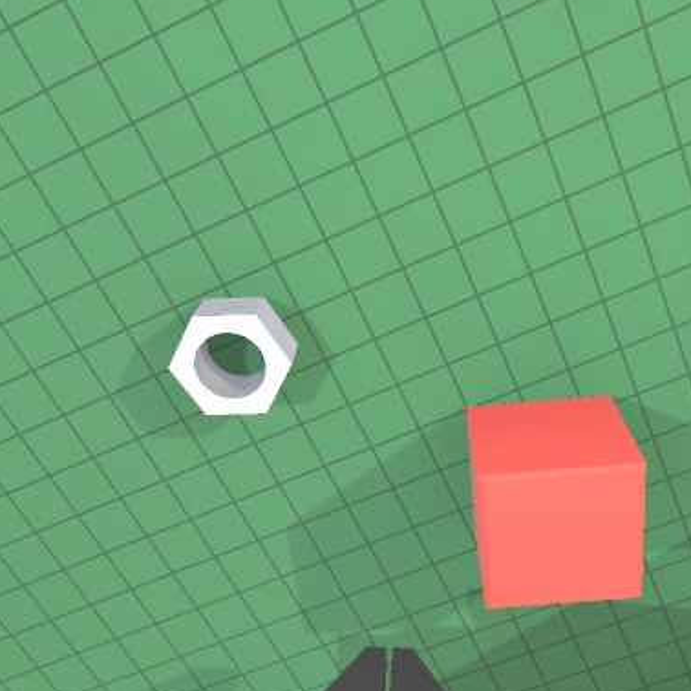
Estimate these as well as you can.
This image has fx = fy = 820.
- range to the cube from gripper tips: 1.7 inches
- Gripper-view vertical move to the nut: up
- in-plane offset from the gripper axis to the spot at pixel column 260, row 487: left by 1.1 inches / up by 0.7 inches
- finger alignment to the spot at pixel column 483, row 655: right by 0.8 inches / down by 1.0 inches
- required lateral move for the nut: left
